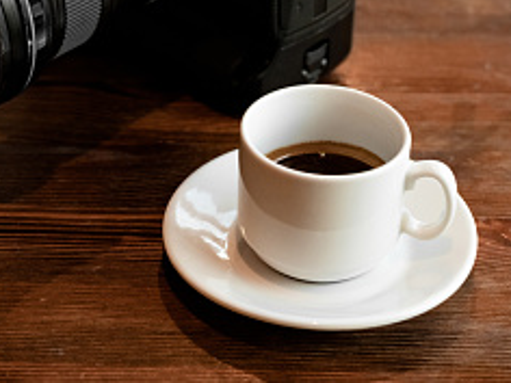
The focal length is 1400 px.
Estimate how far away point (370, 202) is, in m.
0.661
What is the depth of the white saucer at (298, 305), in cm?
67.3
